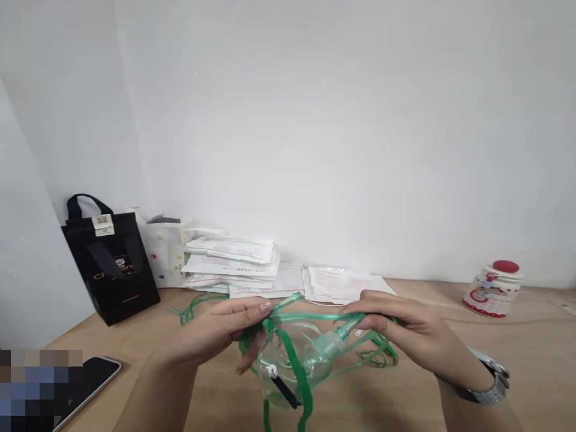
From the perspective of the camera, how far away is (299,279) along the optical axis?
0.58 m

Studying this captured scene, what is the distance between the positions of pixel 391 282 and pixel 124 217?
0.80 m

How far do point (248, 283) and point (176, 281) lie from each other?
216 mm

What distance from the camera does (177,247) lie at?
1.621ft

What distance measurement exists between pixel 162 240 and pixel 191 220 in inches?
4.16

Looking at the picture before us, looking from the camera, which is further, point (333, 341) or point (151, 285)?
point (151, 285)

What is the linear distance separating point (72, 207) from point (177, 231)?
0.762 ft

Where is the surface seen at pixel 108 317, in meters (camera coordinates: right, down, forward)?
(-0.394, 0.294, 0.373)

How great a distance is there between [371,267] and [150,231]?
728 mm

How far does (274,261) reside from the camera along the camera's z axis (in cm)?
53.9

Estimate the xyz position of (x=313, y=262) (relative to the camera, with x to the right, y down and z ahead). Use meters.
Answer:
(0.086, 0.211, 0.664)

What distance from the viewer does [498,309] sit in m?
0.52

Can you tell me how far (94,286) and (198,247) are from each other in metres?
0.23

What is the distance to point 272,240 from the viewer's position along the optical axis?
0.63 m

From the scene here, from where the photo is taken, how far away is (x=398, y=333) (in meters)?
0.18

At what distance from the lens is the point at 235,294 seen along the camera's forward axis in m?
0.47

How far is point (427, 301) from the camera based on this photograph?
57.3 centimetres

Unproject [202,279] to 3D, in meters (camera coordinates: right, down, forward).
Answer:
(-0.233, 0.228, 0.489)

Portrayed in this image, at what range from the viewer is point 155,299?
0.45 m
